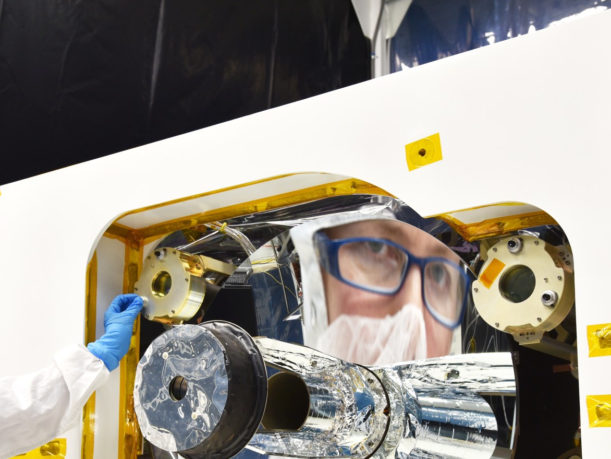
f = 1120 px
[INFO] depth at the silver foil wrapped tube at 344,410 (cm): 190
